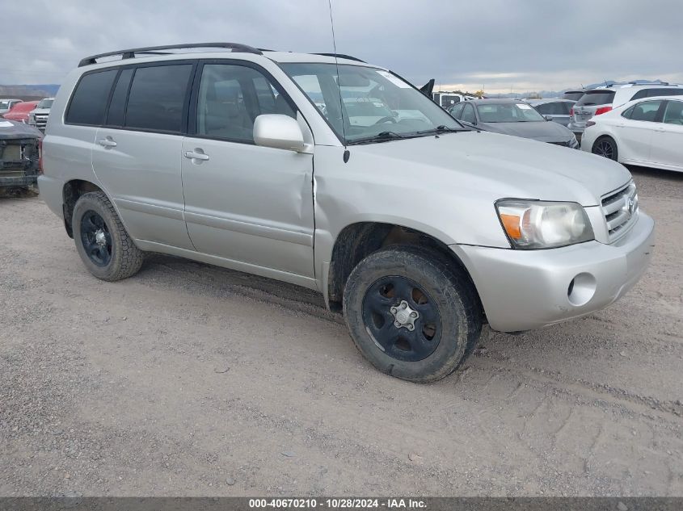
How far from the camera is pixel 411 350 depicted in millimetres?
3521

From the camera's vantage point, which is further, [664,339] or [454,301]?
[664,339]

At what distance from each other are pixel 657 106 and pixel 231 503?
1071cm

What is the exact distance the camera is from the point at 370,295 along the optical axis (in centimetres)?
358

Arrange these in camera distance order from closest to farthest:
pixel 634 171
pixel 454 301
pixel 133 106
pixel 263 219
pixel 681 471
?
pixel 681 471
pixel 454 301
pixel 263 219
pixel 133 106
pixel 634 171

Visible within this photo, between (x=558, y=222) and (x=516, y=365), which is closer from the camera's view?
(x=558, y=222)

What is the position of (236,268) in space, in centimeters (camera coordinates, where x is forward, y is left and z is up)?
(438, 75, -9)

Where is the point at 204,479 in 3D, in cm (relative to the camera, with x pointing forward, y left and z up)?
(273, 61, -100)

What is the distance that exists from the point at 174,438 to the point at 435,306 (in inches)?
59.3

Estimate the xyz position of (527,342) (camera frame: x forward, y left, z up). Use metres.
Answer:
(4.05, -1.22, -0.57)

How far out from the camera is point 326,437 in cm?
305

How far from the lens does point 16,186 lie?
9.56 m

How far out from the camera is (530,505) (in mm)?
2562

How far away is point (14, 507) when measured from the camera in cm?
259

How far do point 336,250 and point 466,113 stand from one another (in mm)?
9314

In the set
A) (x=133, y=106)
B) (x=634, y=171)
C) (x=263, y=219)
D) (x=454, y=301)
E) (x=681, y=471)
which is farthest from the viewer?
(x=634, y=171)

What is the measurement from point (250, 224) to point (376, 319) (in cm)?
105

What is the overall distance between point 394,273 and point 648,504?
161 centimetres

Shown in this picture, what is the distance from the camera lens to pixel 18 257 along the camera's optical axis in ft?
20.6

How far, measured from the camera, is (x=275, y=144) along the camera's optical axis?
3.59 metres

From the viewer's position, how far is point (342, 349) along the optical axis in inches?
159

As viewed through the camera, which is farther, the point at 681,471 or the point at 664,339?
the point at 664,339

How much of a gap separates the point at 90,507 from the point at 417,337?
1.83 metres
